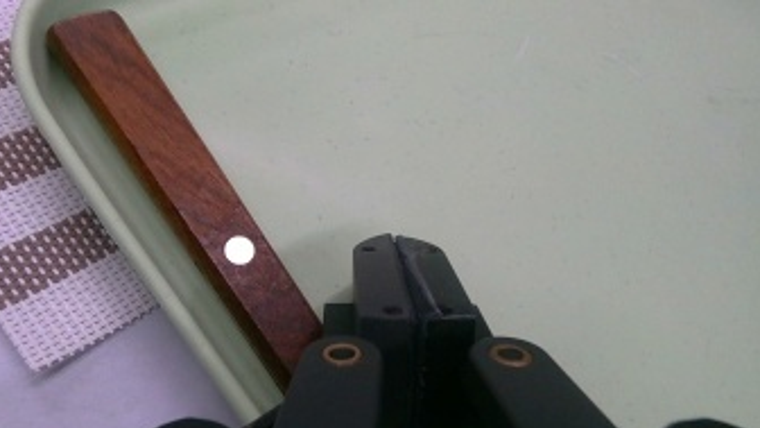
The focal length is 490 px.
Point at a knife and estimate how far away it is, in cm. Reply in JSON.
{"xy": [193, 204], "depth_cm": 9.7}
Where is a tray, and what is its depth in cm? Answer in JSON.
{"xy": [564, 146], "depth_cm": 15.1}
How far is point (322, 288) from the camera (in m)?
0.111
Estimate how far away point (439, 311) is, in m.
0.078
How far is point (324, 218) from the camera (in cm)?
11.7
